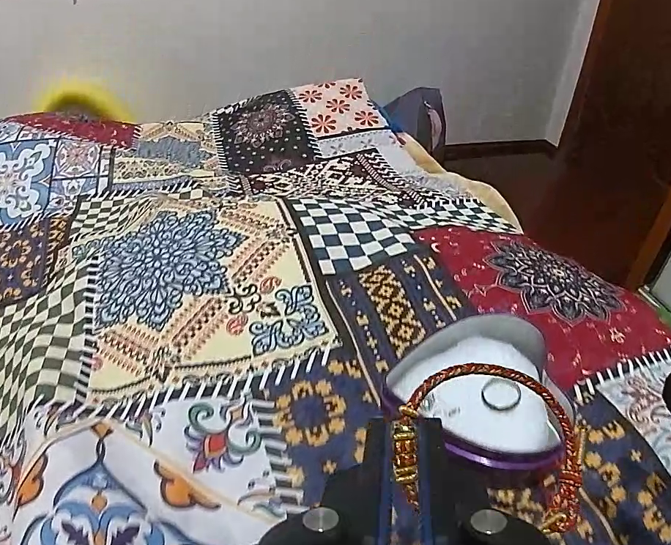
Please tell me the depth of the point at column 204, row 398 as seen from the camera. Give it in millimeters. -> 250 mm from the camera.
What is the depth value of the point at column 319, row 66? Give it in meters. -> I'd say 1.396 m.
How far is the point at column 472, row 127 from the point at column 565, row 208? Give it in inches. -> Estimated: 21.0 in.
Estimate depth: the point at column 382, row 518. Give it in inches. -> Maybe 3.0 in.
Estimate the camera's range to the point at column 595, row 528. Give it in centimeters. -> Depth: 16.6 cm.
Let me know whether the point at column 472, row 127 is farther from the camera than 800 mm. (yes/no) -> Yes.
